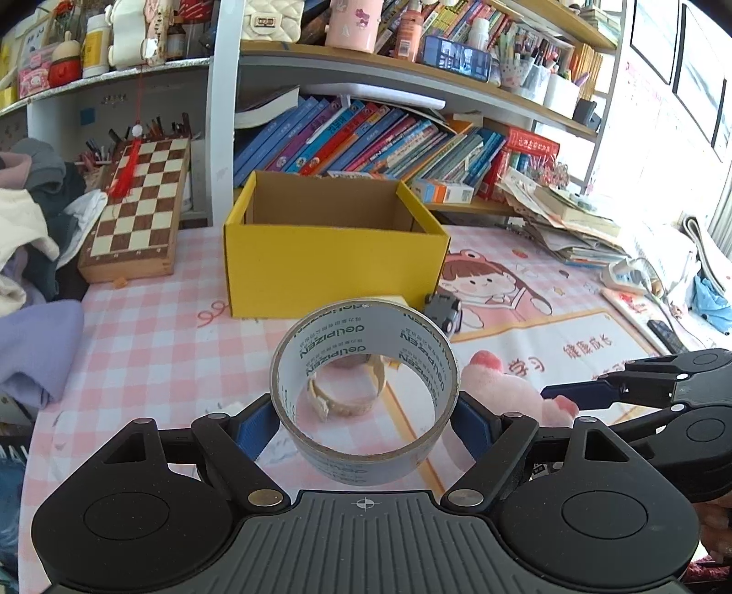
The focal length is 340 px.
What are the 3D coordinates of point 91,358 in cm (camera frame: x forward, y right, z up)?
(28.4, -30.4, -4.7)

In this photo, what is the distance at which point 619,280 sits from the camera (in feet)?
2.029

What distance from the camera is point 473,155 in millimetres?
737

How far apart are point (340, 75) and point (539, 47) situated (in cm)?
47.3

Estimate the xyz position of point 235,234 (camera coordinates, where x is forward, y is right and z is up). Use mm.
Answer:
(314, -130, 80)

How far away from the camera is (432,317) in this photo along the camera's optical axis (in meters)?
0.378

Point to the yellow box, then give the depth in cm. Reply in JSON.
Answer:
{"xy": [334, 255], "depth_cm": 34.8}

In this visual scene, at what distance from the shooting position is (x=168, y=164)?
45.4 cm

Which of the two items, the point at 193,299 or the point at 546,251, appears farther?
the point at 546,251

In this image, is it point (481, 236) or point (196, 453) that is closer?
point (196, 453)

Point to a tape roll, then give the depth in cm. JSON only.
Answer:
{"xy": [363, 393], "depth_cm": 32.4}

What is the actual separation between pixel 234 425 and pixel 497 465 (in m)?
0.078

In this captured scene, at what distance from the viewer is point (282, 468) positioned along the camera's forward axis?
0.813ft

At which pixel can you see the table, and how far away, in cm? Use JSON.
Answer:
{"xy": [137, 347], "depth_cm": 31.2}

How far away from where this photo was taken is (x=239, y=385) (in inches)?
12.00

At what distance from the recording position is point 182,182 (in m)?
0.466

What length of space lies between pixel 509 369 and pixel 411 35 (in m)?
0.596

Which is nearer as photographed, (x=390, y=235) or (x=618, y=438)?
(x=618, y=438)

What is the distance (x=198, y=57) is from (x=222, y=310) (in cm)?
49.7

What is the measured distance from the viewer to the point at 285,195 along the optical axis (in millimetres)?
499
